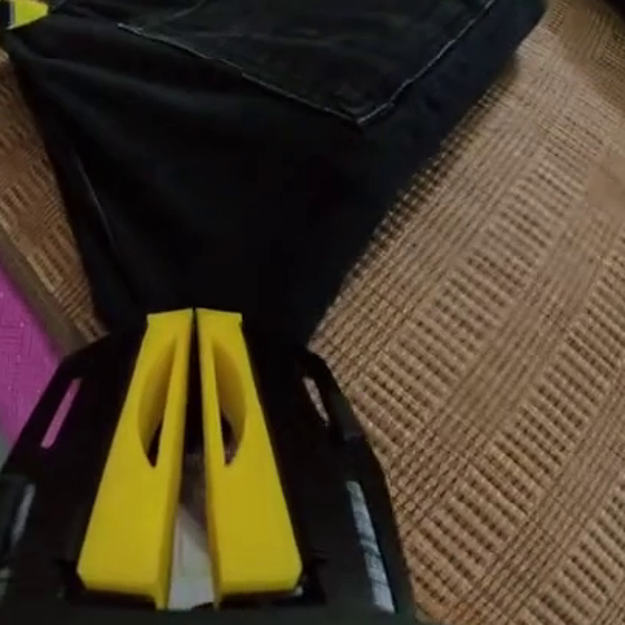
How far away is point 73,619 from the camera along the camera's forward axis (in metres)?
0.04

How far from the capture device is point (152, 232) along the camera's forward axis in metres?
0.22

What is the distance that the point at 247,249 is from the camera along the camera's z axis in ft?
0.67

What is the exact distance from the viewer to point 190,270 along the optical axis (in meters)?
0.21

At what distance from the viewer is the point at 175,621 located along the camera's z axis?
45 mm

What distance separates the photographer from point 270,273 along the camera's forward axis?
0.20 meters

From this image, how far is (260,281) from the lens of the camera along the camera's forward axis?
201 millimetres
